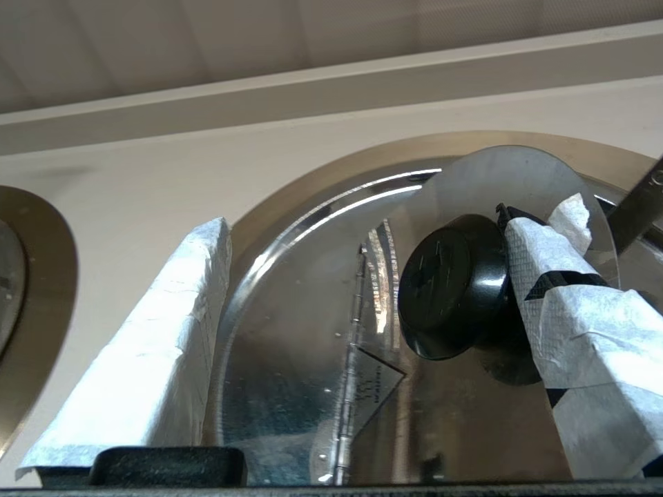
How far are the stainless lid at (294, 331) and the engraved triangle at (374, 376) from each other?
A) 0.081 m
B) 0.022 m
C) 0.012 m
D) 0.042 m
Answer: D
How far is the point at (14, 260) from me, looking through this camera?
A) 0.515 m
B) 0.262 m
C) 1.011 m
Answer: B
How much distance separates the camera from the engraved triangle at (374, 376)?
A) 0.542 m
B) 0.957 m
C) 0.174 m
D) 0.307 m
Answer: C
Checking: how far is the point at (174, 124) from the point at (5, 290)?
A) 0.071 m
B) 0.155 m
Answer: B
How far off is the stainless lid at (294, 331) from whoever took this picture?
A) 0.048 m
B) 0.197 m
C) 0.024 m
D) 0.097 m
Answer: B
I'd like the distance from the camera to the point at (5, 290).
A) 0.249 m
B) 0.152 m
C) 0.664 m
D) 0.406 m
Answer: A
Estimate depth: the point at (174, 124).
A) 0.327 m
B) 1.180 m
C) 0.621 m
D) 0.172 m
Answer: A
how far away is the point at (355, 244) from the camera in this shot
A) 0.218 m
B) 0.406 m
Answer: A
